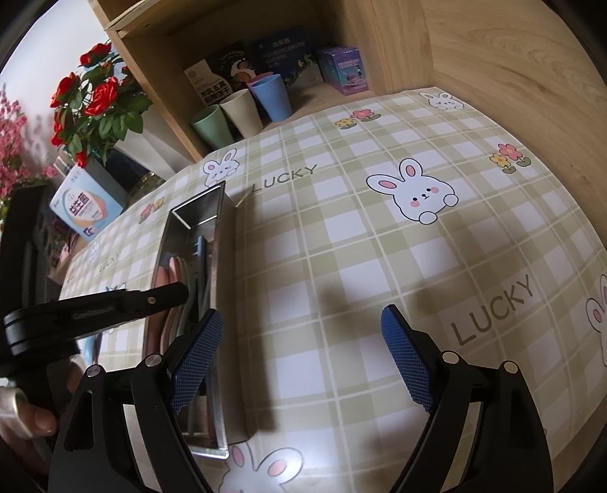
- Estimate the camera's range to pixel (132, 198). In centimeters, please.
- Estimated at 59.7cm.
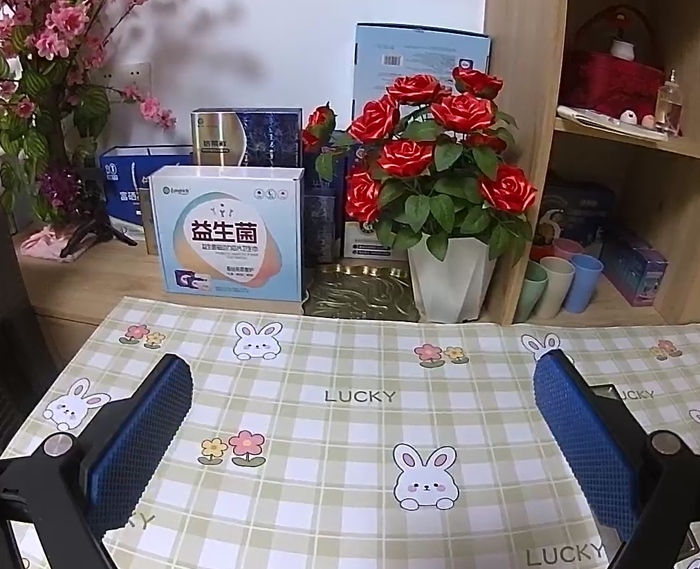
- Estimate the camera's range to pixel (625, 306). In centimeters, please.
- Estimated at 79.1cm.
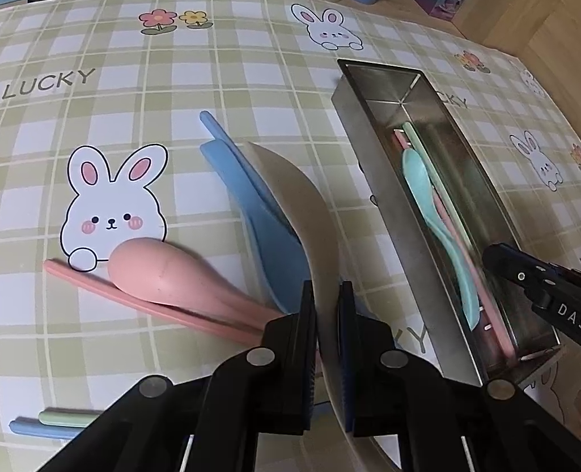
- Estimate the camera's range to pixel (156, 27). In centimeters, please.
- Estimated at 29.1cm.
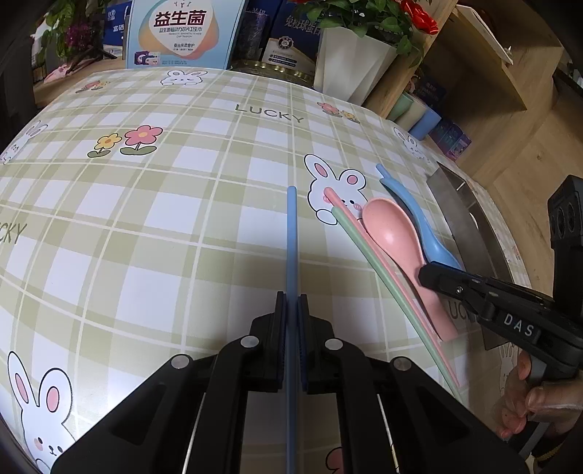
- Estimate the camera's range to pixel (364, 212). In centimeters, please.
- Estimated at 18.7cm.
